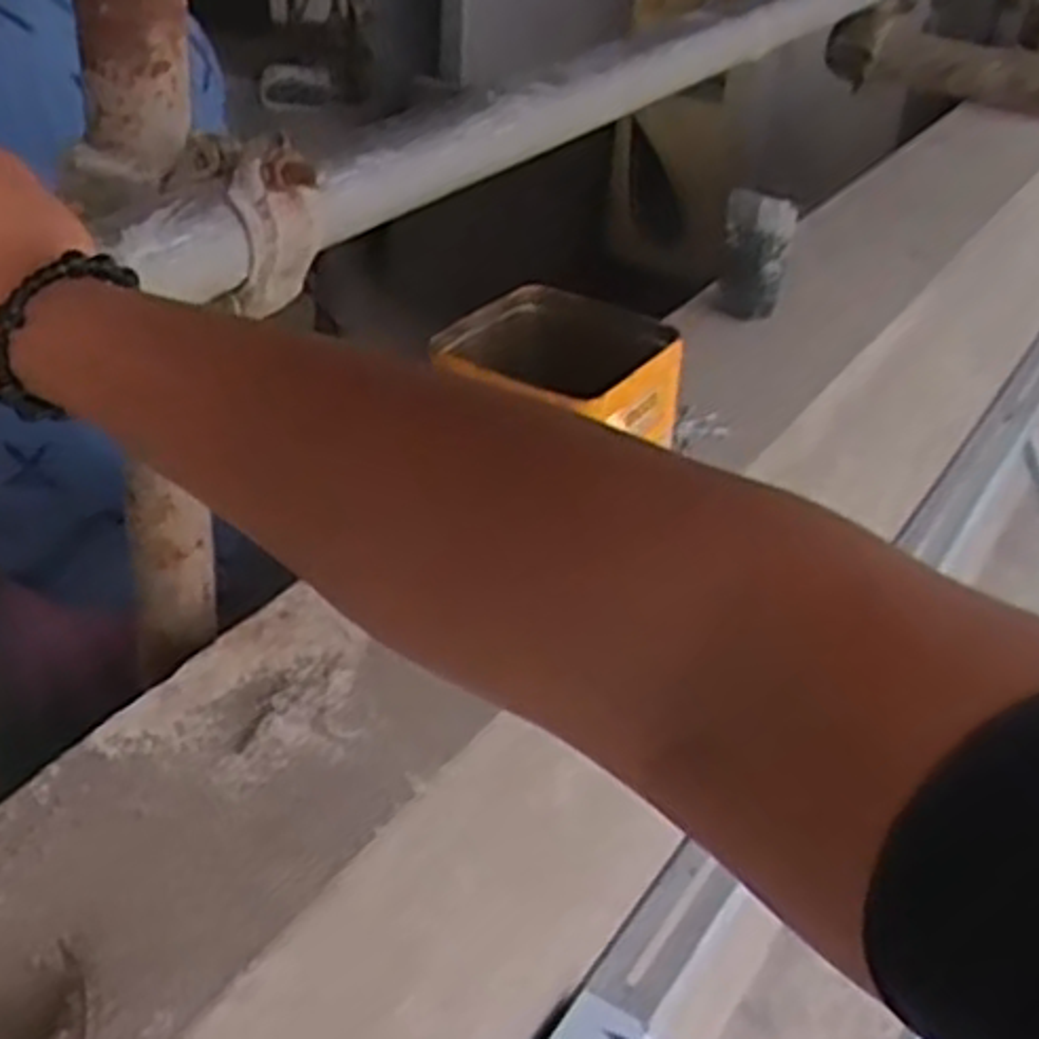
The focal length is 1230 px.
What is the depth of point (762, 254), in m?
1.02
